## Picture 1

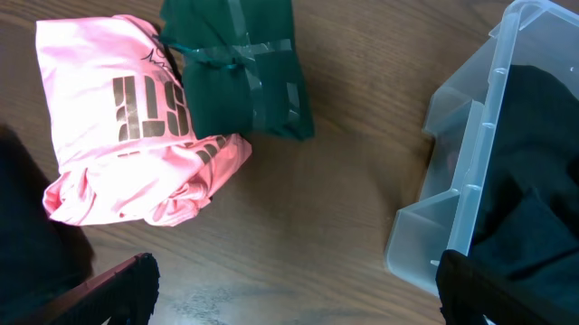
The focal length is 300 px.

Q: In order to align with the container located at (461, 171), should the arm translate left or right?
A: Right.
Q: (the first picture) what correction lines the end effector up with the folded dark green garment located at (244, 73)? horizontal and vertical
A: Left 4.6 centimeters and up 2.5 centimeters.
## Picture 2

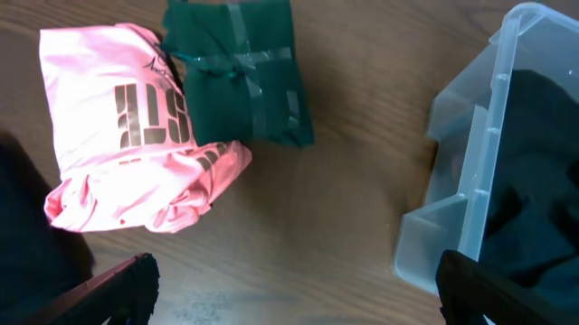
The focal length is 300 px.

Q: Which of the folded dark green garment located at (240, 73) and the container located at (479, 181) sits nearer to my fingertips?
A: The container.
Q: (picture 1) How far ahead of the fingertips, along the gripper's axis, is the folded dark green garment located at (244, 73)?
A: 22.5 centimeters.
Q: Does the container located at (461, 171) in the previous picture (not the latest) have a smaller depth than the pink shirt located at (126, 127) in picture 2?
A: Yes.
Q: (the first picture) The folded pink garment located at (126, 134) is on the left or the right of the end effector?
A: Left.
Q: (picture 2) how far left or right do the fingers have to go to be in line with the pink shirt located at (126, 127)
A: Left 15.2 centimeters.
